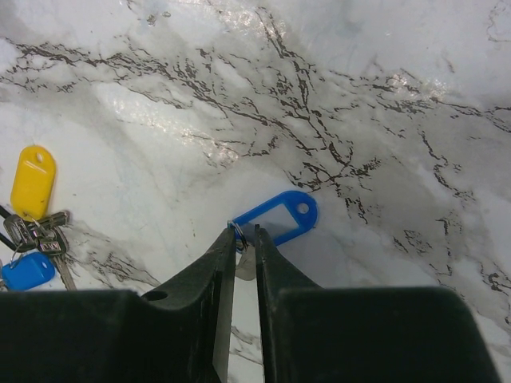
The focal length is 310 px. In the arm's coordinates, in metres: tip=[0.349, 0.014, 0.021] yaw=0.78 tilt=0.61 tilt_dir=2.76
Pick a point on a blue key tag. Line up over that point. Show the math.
Blue key tag: at (288, 215)
Where the gripper would land: (249, 228)
Offset right in the picture ~ 0.020 m
Offset up in the picture ~ 0.009 m
Picture right, in the arm's axes = (cos(yaw), sin(yaw)) = (cos(0.78), sin(0.78)) = (0.711, 0.703)
Picture up, in the arm's axes = (-sin(yaw), cos(yaw)) = (-0.703, 0.711)
Move = offset right * picture right + offset up * picture up = 0.020 * (0.711, 0.703) + 0.009 * (-0.703, 0.711) = (0.008, 0.020) m
New position = tip + move = (0.349, 0.014) + (0.008, 0.020) = (0.357, 0.034) m
Length of the move = sqrt(0.008**2 + 0.020**2) = 0.022 m
Lined up already (within 0.02 m)? 0.022 >= 0.02, so no
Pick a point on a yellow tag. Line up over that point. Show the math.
Yellow tag: at (33, 187)
Where the gripper would land: (249, 228)
Offset right in the picture ~ -0.130 m
Offset up in the picture ~ 0.013 m
Picture right, in the arm's axes = (cos(yaw), sin(yaw)) = (cos(0.78), sin(0.78)) = (0.711, 0.703)
Picture up, in the arm's axes = (-sin(yaw), cos(yaw)) = (-0.703, 0.711)
Move = offset right * picture right + offset up * picture up = -0.130 * (0.711, 0.703) + 0.013 * (-0.703, 0.711) = (-0.102, -0.082) m
New position = tip + move = (0.349, 0.014) + (-0.102, -0.082) = (0.247, -0.068) m
Length of the move = sqrt((-0.102)**2 + (-0.082)**2) = 0.131 m
Lined up already (within 0.02 m)? 0.131 >= 0.02, so no
